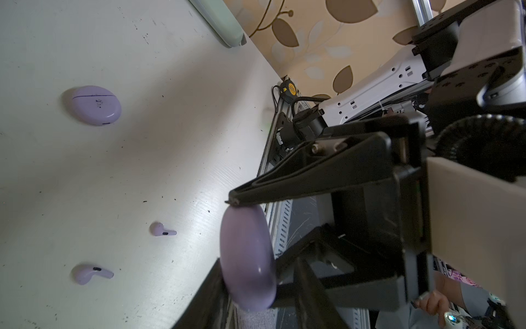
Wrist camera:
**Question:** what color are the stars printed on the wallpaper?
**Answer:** Those are leaves, not stars; some are brown

**Question:** Lateral shift needed to align the end effector with the earbud located at [162, 229] (cm)?
**Answer:** left 14.2 cm

**Question:** how far do the fingers have to go forward to get to the earbud located at [162, 229]
(Unit: cm)
**Answer:** approximately 13.7 cm

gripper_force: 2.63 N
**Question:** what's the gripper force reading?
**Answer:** The gripper force reads 2.63 N.

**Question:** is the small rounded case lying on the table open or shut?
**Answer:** Shut

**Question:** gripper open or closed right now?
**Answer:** It's partly open, with its black fingers spread apart.

